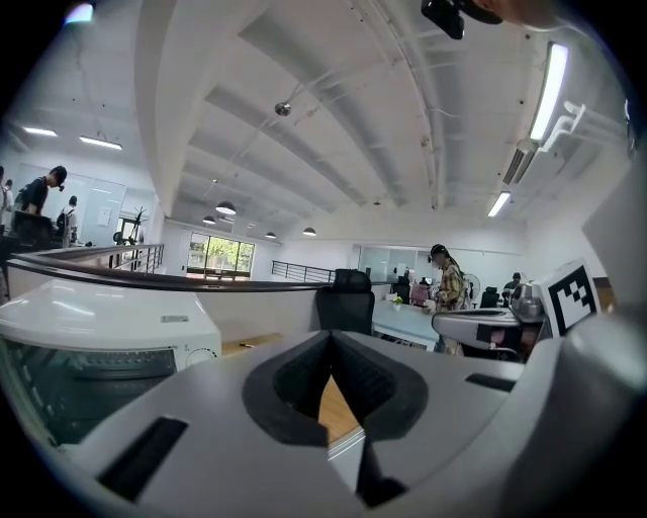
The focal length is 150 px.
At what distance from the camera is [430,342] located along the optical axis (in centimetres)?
86.7

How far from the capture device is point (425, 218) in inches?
167.93

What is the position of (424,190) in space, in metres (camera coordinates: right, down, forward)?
(2.725, -1.851, 3.680)

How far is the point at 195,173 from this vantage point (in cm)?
315.3

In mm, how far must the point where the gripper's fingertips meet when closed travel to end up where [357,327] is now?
1087

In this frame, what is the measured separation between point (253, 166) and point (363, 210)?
12.343ft

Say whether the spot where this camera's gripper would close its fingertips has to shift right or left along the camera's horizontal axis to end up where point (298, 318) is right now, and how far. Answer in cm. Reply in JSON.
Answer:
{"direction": "left", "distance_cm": 18.0}

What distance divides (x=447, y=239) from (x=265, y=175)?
545.8 cm

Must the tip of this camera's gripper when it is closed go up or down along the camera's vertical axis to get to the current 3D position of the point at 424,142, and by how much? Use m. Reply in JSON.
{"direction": "up", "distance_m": 2.145}

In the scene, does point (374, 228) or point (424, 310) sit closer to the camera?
point (424, 310)

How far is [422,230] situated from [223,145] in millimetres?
5783

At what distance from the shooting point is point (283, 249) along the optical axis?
19.442 ft

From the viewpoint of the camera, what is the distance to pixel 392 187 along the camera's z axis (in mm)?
3919

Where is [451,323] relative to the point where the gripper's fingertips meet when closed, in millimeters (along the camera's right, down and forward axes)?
(127, 19, 21)

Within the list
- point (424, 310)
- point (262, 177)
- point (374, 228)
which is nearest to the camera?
point (424, 310)

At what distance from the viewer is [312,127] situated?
2355mm

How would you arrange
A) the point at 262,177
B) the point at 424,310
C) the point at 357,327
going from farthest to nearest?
the point at 262,177 > the point at 424,310 > the point at 357,327

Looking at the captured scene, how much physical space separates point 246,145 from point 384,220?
176.55 inches

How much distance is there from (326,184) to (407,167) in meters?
2.240

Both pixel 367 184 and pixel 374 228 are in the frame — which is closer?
pixel 367 184

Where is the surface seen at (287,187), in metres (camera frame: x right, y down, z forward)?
(-1.167, -2.033, 4.206)

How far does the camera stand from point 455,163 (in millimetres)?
2438

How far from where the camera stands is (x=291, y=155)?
308.2 centimetres

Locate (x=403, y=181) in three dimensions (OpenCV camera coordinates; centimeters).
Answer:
(202.6, -198.1, 355.3)

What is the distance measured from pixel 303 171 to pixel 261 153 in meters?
1.154

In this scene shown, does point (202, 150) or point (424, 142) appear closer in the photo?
point (424, 142)

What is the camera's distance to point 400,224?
4.614 m
